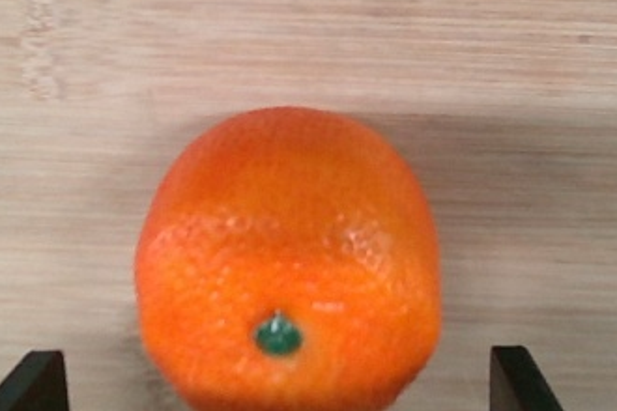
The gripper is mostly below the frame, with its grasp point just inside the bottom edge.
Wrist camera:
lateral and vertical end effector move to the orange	right by 0.3 centimeters, up by 4.0 centimeters
